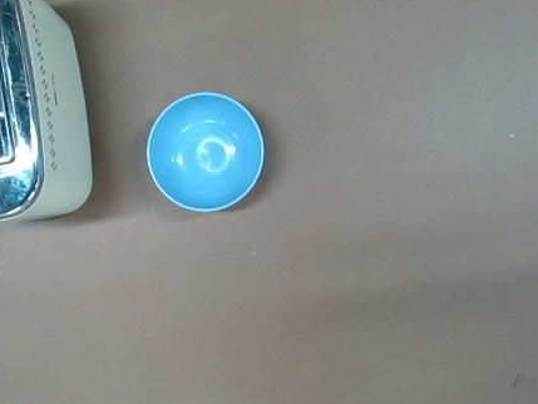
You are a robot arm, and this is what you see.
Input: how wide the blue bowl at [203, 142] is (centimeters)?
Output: around 13.8 cm
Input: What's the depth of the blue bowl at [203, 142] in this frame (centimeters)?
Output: around 59.1 cm
